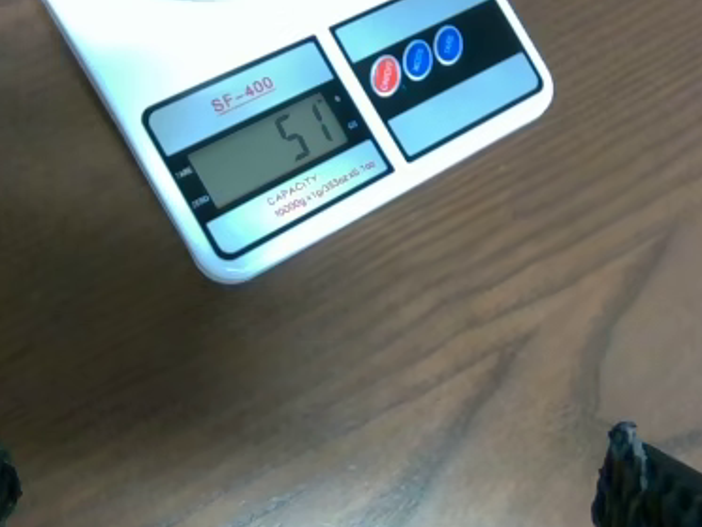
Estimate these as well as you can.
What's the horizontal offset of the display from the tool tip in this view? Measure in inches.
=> 0.4 inches to the left
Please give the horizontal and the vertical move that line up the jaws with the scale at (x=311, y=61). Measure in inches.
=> 0.0 inches to the right; 1.6 inches up
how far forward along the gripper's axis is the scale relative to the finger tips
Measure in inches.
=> 5.8 inches
